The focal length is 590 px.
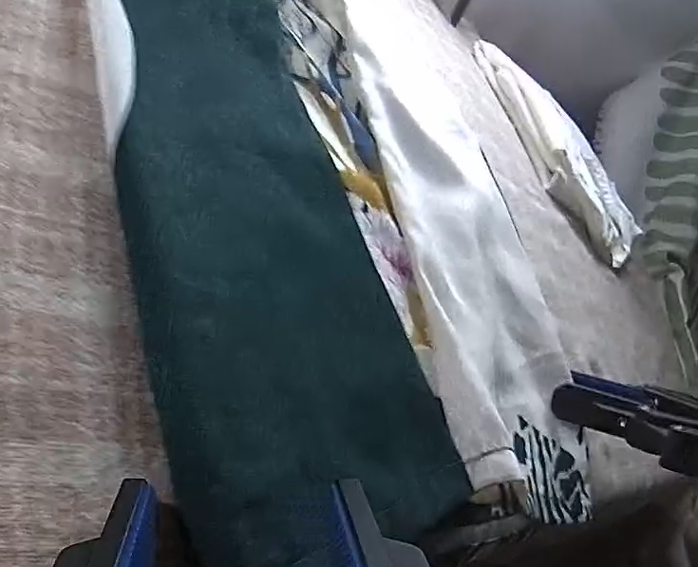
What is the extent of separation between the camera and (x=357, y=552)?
0.297ft

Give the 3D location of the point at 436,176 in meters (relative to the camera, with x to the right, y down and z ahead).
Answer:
(0.044, -0.053, 0.287)

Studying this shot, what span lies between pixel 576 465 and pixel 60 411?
9.84 inches

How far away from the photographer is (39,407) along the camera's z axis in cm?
10.8

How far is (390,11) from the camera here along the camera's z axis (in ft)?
1.41

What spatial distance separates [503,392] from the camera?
0.807 ft

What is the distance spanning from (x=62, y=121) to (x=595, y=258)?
1.660ft

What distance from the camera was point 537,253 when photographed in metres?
0.39

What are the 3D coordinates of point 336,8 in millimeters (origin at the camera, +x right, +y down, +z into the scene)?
(-1, -157, 309)

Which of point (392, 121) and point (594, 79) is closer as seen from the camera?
point (392, 121)

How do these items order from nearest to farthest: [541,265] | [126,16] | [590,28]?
[126,16] → [541,265] → [590,28]

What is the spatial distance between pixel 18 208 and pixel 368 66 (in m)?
0.22

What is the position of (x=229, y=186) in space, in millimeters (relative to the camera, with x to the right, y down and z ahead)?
(-36, -30, 177)

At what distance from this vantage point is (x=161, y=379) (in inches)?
5.18

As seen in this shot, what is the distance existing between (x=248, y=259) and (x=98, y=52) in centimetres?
8.6

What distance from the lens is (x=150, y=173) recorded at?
15.5cm

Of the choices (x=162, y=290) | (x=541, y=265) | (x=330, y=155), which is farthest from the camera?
(x=541, y=265)

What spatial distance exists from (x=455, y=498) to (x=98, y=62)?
18.3cm

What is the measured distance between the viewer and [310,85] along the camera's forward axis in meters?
0.26

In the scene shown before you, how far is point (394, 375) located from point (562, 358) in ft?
0.52

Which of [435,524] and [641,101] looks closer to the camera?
[435,524]

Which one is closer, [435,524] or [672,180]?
[435,524]

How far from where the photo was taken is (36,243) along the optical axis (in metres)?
0.12
